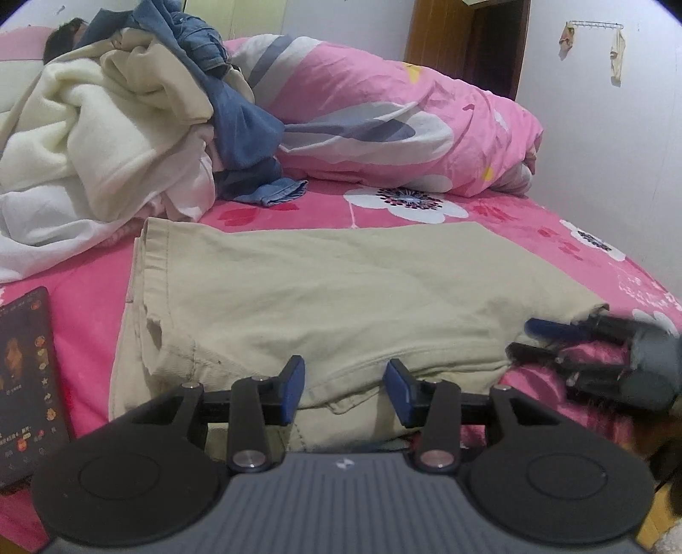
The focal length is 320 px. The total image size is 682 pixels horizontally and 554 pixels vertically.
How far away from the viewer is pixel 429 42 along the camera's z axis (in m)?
1.93

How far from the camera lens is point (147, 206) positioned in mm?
298

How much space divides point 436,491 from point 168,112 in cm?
40.6

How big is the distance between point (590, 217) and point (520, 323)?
66.24 inches

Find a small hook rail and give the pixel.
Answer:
(594, 24)

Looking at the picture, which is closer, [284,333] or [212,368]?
[212,368]

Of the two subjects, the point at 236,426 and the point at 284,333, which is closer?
the point at 236,426

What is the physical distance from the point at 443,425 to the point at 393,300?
5.57 inches

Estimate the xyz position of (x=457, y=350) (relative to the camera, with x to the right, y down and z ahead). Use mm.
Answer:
(69, 35, 181)

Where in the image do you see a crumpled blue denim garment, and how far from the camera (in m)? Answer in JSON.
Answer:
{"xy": [239, 127], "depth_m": 0.398}

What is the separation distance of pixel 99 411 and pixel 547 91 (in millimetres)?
2450

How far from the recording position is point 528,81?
1608 millimetres

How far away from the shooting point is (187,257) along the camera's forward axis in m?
0.21

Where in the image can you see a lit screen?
[25, 379]

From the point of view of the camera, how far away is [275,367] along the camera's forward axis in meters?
0.16

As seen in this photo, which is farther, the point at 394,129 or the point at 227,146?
the point at 394,129

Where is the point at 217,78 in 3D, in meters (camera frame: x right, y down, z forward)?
(-0.157, -0.268, 0.312)

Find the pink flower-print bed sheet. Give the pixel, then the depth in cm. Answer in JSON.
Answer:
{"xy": [85, 298], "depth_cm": 19.8}

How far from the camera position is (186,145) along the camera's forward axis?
1.037 ft

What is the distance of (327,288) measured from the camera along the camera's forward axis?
208mm

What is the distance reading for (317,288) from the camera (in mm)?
206
